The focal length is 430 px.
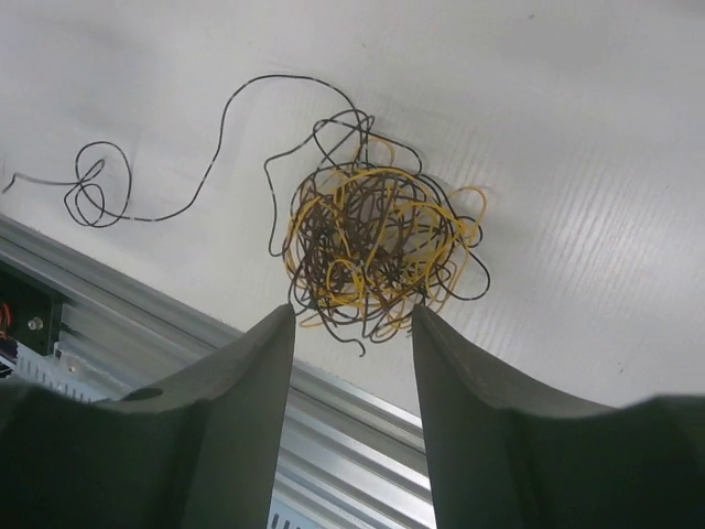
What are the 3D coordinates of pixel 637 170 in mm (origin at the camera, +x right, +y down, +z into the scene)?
(158, -54, 240)

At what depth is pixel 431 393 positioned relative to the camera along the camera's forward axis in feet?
0.361

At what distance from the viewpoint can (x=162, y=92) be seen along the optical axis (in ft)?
1.102

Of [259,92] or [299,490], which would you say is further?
[299,490]

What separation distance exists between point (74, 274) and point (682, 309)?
1.592 ft

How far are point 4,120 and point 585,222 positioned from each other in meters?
0.499

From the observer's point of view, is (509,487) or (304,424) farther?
(304,424)

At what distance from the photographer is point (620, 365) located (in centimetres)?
25.8

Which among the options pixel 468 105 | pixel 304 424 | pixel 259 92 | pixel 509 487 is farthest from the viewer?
pixel 304 424

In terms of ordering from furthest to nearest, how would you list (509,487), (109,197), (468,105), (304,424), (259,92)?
1. (109,197)
2. (304,424)
3. (259,92)
4. (468,105)
5. (509,487)

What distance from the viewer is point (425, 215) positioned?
0.272m

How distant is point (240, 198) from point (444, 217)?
0.523 feet

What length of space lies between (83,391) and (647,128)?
516 mm

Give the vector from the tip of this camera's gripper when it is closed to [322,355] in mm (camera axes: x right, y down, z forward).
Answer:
(-24, 49, 177)

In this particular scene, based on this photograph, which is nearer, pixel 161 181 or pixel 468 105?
pixel 468 105

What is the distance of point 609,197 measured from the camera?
0.808ft

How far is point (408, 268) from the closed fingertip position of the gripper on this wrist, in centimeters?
12.5

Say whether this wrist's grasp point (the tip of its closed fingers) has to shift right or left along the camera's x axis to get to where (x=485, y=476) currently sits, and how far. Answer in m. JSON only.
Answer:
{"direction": "right", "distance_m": 0.021}

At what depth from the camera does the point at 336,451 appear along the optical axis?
0.334 m

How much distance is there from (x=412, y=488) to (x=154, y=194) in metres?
0.310

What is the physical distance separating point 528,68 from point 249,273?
0.776ft

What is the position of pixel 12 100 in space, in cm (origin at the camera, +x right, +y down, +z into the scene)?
(-31.6, -15.3, 39.0)

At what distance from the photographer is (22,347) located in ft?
1.470

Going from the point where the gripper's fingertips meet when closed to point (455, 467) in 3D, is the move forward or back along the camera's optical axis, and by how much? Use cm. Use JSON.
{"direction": "back", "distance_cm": 6.4}

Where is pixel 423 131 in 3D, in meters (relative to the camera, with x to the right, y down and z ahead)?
(0.043, -0.087, 0.275)

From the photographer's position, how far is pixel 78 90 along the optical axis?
0.363m

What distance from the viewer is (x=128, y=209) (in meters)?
0.366
